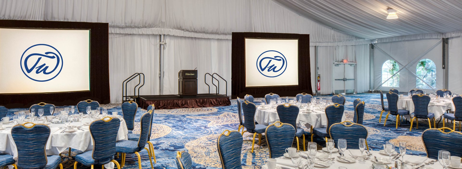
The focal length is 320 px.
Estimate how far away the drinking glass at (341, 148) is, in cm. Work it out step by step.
Opposite edges: (342, 138), (342, 156)
Physical size ≈ 15.2 cm
Size in the image = 156 - 138 = 18 px
Distance from the camera = focal length · physical size / size in the image = 320 · 15.2 / 18 = 270.2 cm
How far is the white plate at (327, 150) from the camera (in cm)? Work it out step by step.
Opposite edges: (321, 149), (338, 150)
Physical size ≈ 15.8 cm
Size in the image = √((338 - 321)² + (150 - 149)²) = 17 px
Distance from the camera = focal length · physical size / size in the image = 320 · 15.8 / 17 = 297.4 cm
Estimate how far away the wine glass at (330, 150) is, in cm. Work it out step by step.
Opposite edges: (330, 139), (330, 163)
Physical size ≈ 21.3 cm
Size in the image = 163 - 139 = 24 px
Distance from the camera = focal length · physical size / size in the image = 320 · 21.3 / 24 = 284.0 cm
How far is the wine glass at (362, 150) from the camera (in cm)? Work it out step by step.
Opposite edges: (362, 138), (362, 162)
Physical size ≈ 20.3 cm
Size in the image = 162 - 138 = 24 px
Distance from the camera = focal length · physical size / size in the image = 320 · 20.3 / 24 = 270.7 cm
